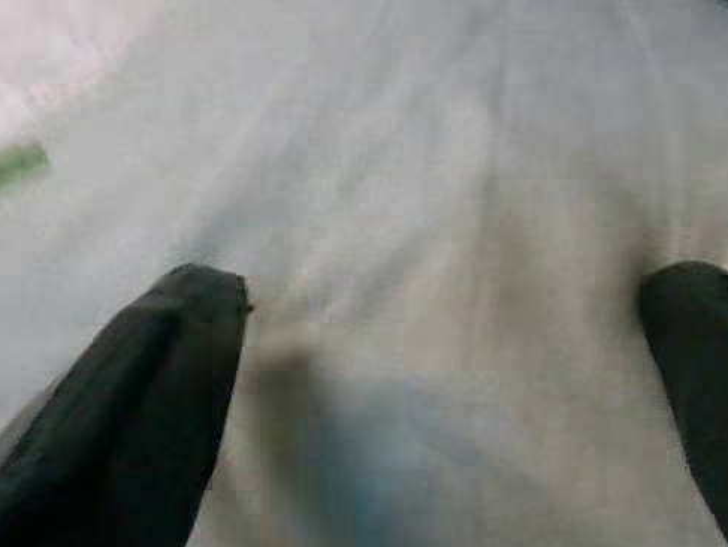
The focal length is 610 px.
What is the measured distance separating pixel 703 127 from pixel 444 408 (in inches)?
3.16

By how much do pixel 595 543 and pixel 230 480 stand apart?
0.186ft

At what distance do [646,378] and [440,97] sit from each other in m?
0.08

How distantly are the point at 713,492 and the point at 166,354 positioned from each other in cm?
7.4

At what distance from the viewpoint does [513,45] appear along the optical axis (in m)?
0.16

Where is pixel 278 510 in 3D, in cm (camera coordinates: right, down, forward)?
(-1.3, 3.7, 9.9)

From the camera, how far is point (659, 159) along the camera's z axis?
0.381 ft

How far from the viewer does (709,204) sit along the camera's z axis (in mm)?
111

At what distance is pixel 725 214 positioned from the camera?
109 mm

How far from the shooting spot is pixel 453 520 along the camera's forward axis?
0.09 m

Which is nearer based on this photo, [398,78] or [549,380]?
[549,380]

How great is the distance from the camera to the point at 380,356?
105 mm

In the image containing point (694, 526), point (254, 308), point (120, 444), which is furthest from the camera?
point (254, 308)

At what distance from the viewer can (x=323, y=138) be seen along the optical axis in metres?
0.14

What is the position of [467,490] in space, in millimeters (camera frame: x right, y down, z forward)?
(16, 33, 93)

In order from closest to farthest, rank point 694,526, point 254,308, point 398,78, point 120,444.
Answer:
point 120,444
point 694,526
point 254,308
point 398,78

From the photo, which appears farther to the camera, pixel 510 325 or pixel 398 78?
pixel 398 78

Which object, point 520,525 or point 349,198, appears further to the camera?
point 349,198

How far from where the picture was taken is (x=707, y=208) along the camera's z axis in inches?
4.34

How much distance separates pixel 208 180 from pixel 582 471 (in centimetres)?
9.3

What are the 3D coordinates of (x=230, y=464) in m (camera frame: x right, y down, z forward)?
(-0.021, 0.031, 0.102)

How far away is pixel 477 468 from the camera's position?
0.09 meters

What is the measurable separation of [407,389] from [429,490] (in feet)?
0.05
